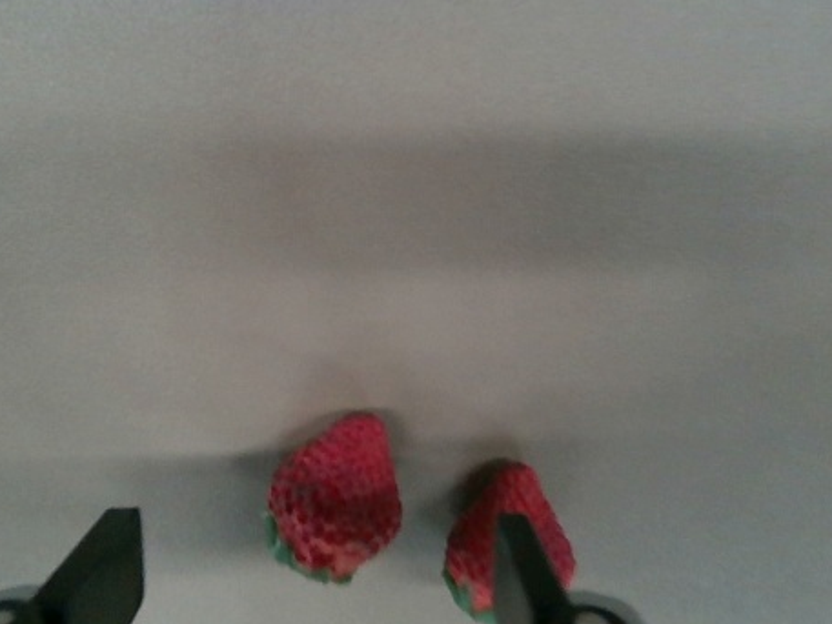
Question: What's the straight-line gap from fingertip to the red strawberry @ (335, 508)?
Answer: 0.007 m

